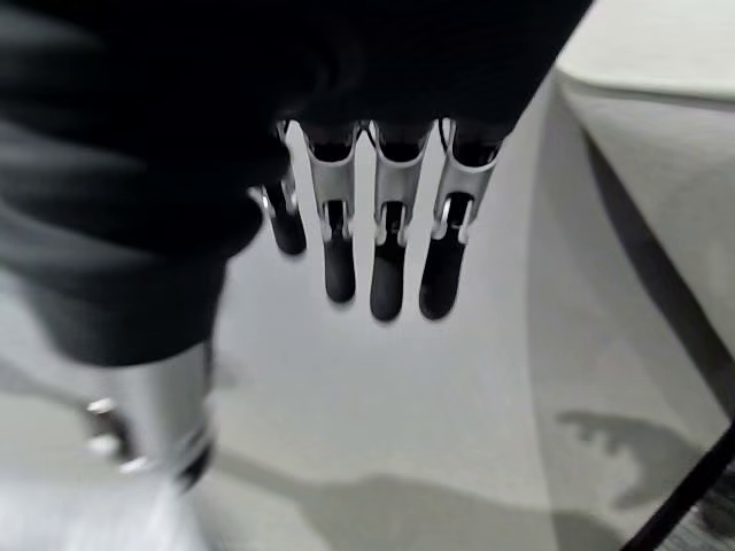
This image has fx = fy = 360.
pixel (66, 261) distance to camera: 0.063 m.
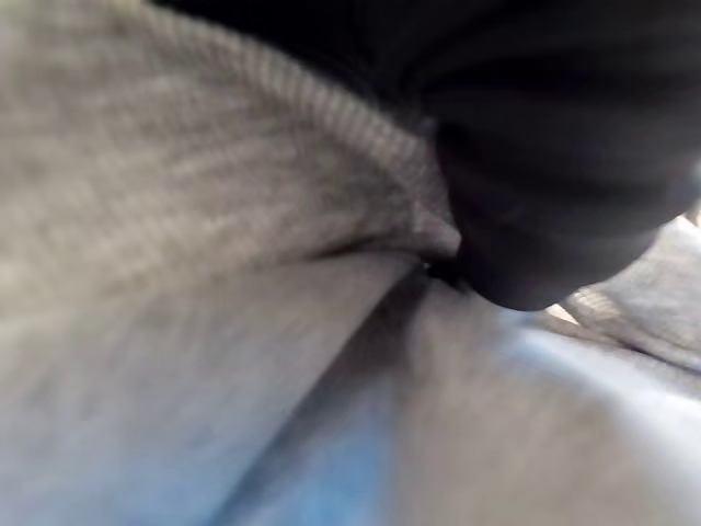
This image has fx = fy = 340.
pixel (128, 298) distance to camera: 0.114 m.
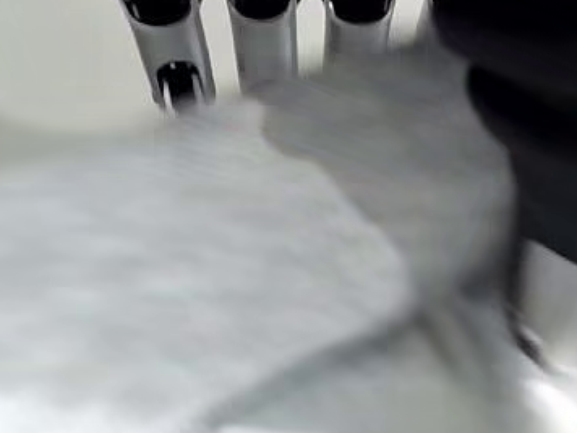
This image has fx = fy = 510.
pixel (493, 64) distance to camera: 0.088 m.
